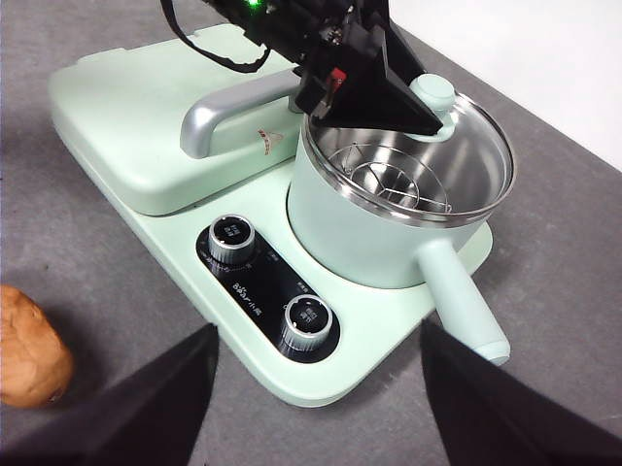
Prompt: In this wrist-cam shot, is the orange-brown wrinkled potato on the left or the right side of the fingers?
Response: left

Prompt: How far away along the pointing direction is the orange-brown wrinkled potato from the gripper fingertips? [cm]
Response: 12

